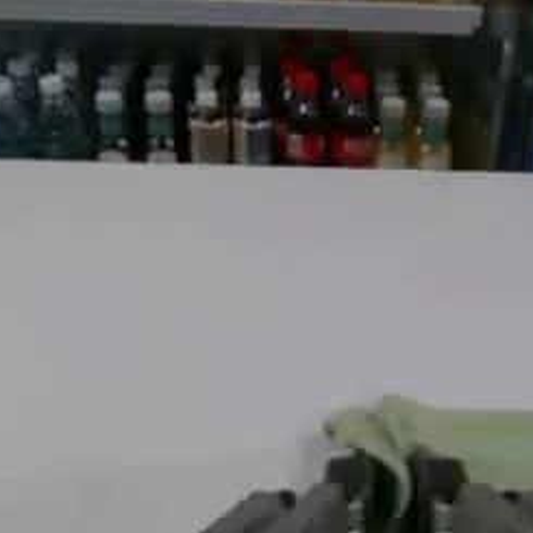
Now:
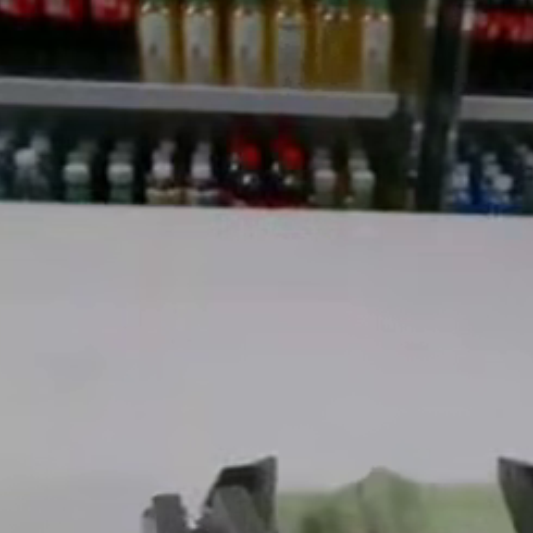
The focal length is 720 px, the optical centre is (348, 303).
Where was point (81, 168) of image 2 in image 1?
[114, 96]
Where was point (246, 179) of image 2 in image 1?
[303, 108]
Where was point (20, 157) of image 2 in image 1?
[45, 84]
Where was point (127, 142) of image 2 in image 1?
[165, 65]
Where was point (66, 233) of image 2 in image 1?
[90, 218]
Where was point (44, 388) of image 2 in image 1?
[54, 523]
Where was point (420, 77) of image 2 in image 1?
out of view
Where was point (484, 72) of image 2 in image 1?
out of view
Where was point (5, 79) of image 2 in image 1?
out of view
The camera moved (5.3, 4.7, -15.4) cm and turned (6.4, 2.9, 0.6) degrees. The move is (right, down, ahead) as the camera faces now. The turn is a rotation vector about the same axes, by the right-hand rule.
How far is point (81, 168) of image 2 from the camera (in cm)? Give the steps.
Same point in image 1: (114, 96)
Lens distortion: small
With the camera's turn undone = (114, 96) rotated by (-6.4, -2.9, -0.6) degrees = (78, 180)
Shift in y = 180 − 168 = 12 px
Pixels from centre = 180 − 303 = -123 px
Depth = (focal length × move down − pixels from centre × move ahead) ÷ shift = (720 × 4.7 − (-123) × (-15.4)) ÷ 12 = (3384 − 1894.2) ÷ 12 = 1489.8 ÷ 12 = 124.1 cm
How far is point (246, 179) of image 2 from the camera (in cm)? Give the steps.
Same point in image 1: (303, 108)
Lens distortion: small
With the camera's turn undone = (303, 108) rotated by (-6.4, -2.9, -0.6) degrees = (266, 192)
Shift in x = 266 − 246 = 20 px
Pixels from centre = 266 − 348 = -82 px
Depth = (focal length × move right − pixels from centre × move ahead) ÷ shift = (720 × 5.3 − (-82) × (-15.4)) ÷ 20 = (3816 − 1262.8) ÷ 20 = 2553.2 ÷ 20 = 127.7 cm
